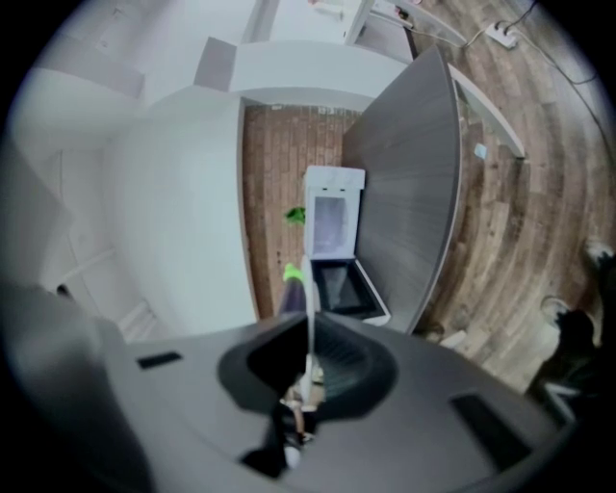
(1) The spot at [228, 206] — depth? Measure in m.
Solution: 0.805 meters
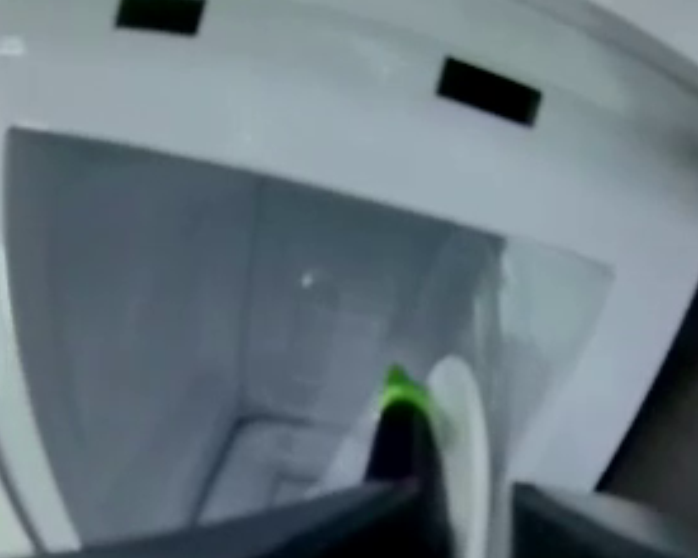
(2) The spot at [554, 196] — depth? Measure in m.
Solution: 0.083 meters
